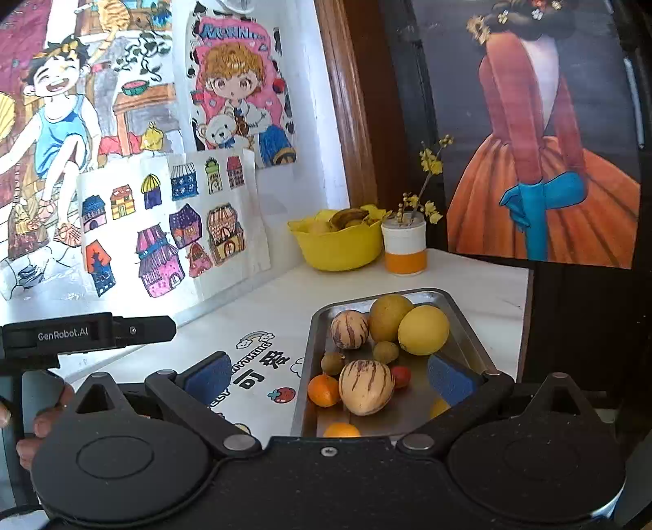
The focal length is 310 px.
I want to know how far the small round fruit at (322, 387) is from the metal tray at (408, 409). Roughly 83 mm.
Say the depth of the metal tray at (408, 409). Maybe 258 mm.
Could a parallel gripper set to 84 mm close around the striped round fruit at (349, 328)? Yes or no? yes
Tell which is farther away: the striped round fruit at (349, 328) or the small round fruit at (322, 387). The more distant is the striped round fruit.
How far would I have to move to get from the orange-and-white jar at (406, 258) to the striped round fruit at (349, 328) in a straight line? That's roughly 220 mm.
